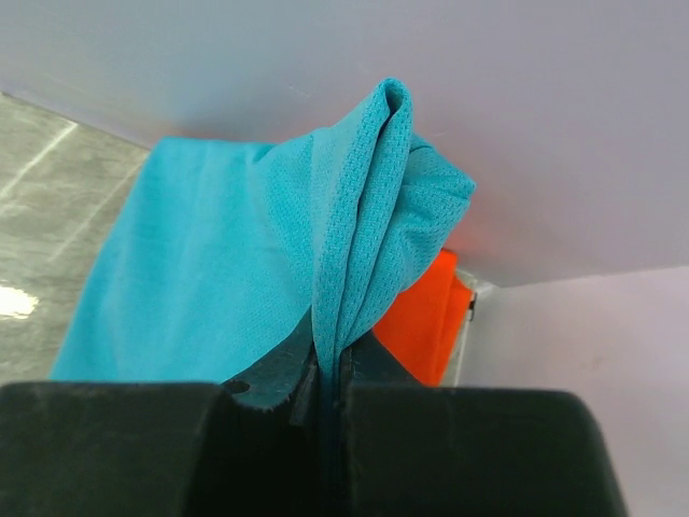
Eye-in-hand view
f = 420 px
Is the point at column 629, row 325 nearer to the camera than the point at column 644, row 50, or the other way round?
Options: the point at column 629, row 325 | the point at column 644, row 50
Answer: the point at column 644, row 50
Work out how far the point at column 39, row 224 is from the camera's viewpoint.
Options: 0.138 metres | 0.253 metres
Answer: 0.253 metres
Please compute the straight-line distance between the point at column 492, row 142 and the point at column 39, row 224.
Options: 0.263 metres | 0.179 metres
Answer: 0.263 metres
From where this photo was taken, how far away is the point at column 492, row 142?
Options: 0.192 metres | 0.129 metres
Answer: 0.192 metres
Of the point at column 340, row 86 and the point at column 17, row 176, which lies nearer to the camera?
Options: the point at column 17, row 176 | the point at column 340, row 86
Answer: the point at column 340, row 86
